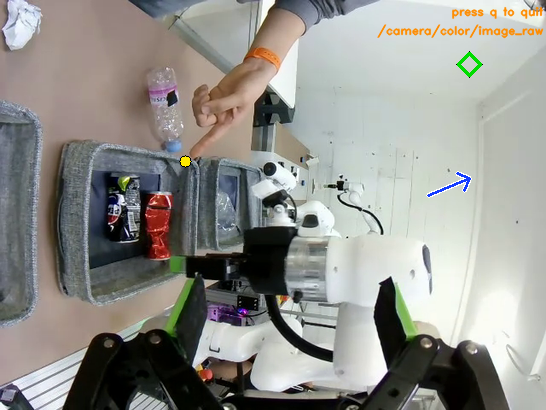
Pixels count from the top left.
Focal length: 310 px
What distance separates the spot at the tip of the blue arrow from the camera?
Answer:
about 3169 mm
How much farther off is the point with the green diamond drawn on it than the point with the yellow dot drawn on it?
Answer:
about 1705 mm
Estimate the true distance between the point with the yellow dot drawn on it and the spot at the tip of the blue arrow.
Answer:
about 3588 mm
